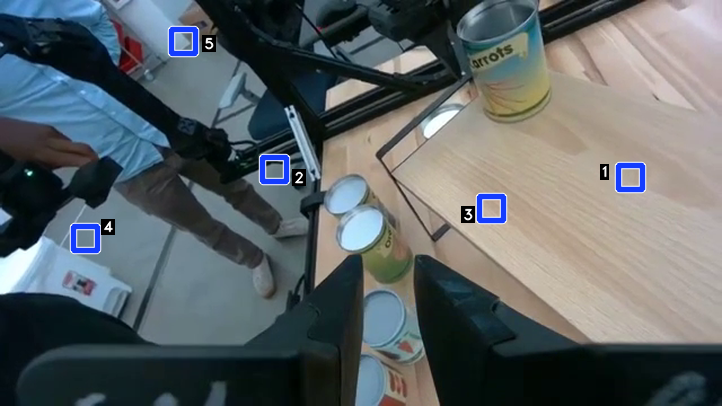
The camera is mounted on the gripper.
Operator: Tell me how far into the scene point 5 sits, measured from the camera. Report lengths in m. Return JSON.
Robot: {"result_m": 5.14}
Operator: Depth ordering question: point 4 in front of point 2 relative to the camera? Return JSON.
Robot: {"result": false}
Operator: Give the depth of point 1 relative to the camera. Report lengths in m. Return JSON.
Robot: {"result_m": 0.28}
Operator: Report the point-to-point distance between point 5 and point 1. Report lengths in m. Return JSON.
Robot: {"result_m": 6.02}
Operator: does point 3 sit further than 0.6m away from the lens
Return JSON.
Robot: {"result": false}
